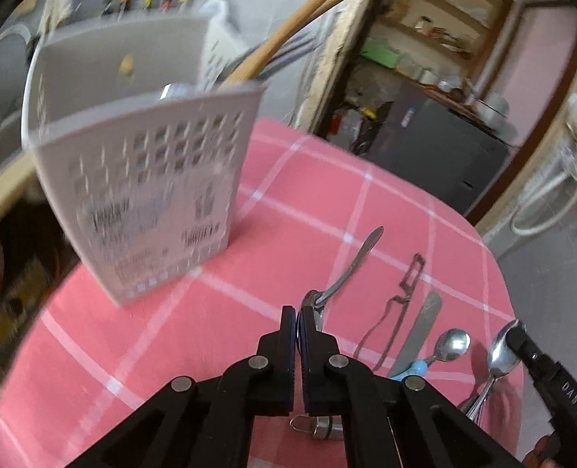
(1) What's the z-distance of the spot at [313, 235] from the camera, in cm? Leave out the unit.
Solution: 23.6
(2) Which sits closer to the camera, the spot at [419, 352] or the spot at [411, 162], in this frame?
Solution: spot at [419, 352]
(3) How much distance separates the camera from the spot at [260, 230], in cm? Leave out the unit.
Solution: 22.5
(4) Which lies at the greater depth: the spot at [241, 364] or the spot at [167, 161]?
Solution: spot at [167, 161]
(5) What depth does the camera see the spot at [214, 162] at, in cm? Leave out the unit.
Solution: 12.3
